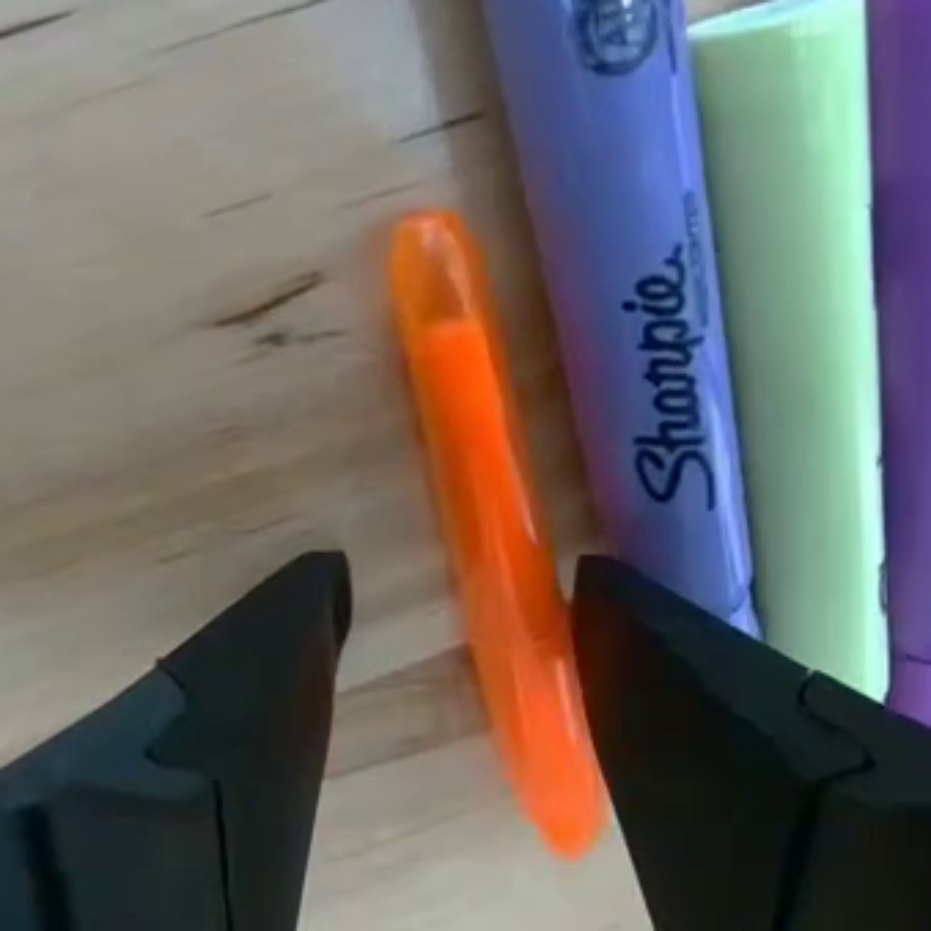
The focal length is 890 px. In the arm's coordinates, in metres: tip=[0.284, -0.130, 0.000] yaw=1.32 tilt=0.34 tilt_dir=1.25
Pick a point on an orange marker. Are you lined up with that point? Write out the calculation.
Orange marker: pixel (503, 564)
Spot straight below the gripper: (467, 604)
Offset right in the picture ≈ 0.002 m
Offset up in the picture ≈ 0.009 m
Picture right, in the arm's axes = (cos(yaw), sin(yaw)) = (cos(1.32), sin(1.32)) = (0.248, 0.969)
Picture up, in the arm's axes = (-sin(yaw), cos(yaw)) = (-0.969, 0.248)
Move = offset right × picture right + offset up × picture up = 0.002 × (0.248, 0.969) + 0.009 × (-0.969, 0.248) = (-0.008, 0.004) m
Target = tip + move = (0.284, -0.130) + (-0.008, 0.004) = (0.276, -0.126) m
Distance to move = √((-0.008)² + 0.004²) = 0.009 m
Lined up (within 0.02 m)? 0.009 < 0.02, so yes
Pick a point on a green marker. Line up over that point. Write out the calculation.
Green marker: pixel (778, 50)
Spot straight below the gripper: (467, 604)
Offset right in the picture ≈ 0.025 m
Offset up in the picture ≈ 0.062 m
Picture right, in the arm's axes = (cos(yaw), sin(yaw)) = (cos(1.32), sin(1.32)) = (0.248, 0.969)
Picture up, in the arm's axes = (-sin(yaw), cos(yaw)) = (-0.969, 0.248)
Move = offset right × picture right + offset up × picture up = 0.025 × (0.248, 0.969) + 0.062 × (-0.969, 0.248) = (-0.054, 0.040) m
Target = tip + move = (0.284, -0.130) + (-0.054, 0.040) = (0.230, -0.090) m
Distance to move = √((-0.054)² + 0.040²) = 0.067 m
Already lined up (within 0.02 m)? 0.067 ≥ 0.02, so no
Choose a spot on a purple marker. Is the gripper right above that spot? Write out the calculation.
Purple marker: pixel (583, 4)
Spot straight below the gripper: (467, 604)
Offset right in the picture ≈ 0.005 m
Offset up in the picture ≈ 0.066 m
Picture right, in the arm's axes = (cos(yaw), sin(yaw)) = (cos(1.32), sin(1.32)) = (0.248, 0.969)
Picture up, in the arm's axes = (-sin(yaw), cos(yaw)) = (-0.969, 0.248)
Move = offset right × picture right + offset up × picture up = 0.005 × (0.248, 0.969) + 0.066 × (-0.969, 0.248) = (-0.063, 0.021) m
Target = tip + move = (0.284, -0.130) + (-0.063, 0.021) = (0.221, -0.109) m
Distance to move = √((-0.063)² + 0.021²) = 0.066 m
Lined up (within 0.02 m)? 0.066 ≥ 0.02, so no
